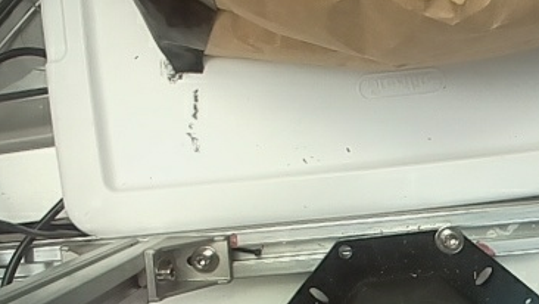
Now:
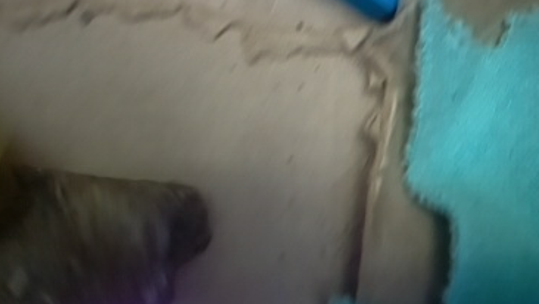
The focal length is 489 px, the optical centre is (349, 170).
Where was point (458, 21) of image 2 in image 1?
out of view
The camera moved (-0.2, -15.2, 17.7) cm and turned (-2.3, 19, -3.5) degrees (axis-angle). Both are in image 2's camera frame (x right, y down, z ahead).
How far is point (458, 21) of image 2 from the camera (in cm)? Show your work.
Same point in image 1: out of view, so can't triangulate
Depth by eye ≈ 10.7 cm
